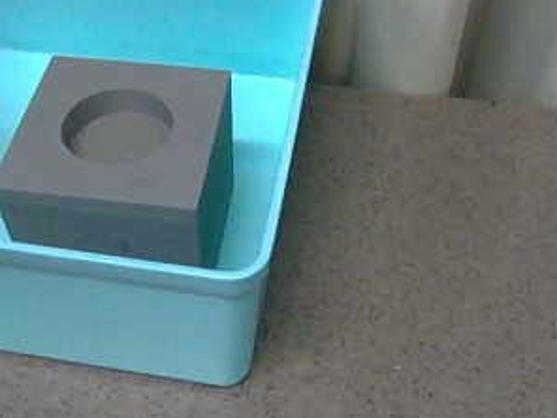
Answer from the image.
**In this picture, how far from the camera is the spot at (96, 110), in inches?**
13.8

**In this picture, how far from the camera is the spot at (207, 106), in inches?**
13.6

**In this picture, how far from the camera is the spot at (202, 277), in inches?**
10.2

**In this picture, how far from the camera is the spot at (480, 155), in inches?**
17.6

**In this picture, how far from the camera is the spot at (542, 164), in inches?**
17.4

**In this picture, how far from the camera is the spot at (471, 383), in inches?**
13.5

